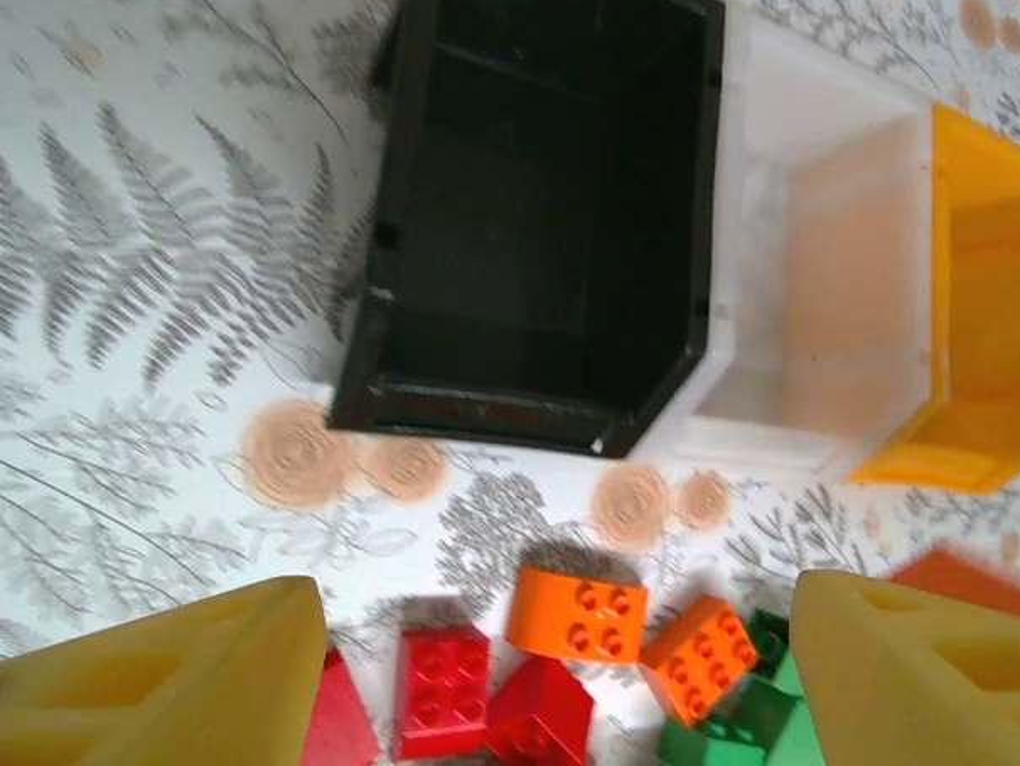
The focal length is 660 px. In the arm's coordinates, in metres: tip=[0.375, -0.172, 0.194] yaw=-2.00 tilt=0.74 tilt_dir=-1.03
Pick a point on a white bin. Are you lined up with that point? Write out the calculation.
White bin: at (821, 294)
Spot straight below the gripper: (342, 512)
Error right in the image ≈ 0.230 m
Error up in the image ≈ 0.100 m
Image right, in the arm's axes = (cos(yaw), sin(yaw)) = (cos(-2.00), sin(-2.00)) = (-0.416, -0.909)
Image up, in the arm's axes = (-sin(yaw), cos(yaw)) = (0.909, -0.416)
Move = error right × image right + error up × image up = 0.230 × (-0.416, -0.909) + 0.100 × (0.909, -0.416) = (-0.005, -0.251) m
New position = tip + move = (0.375, -0.172) + (-0.005, -0.251) = (0.370, -0.423) m
Length of the move = √((-0.005)² + (-0.251)²) = 0.251 m
Lined up (within 0.02 m)? 0.251 ≥ 0.02, so no
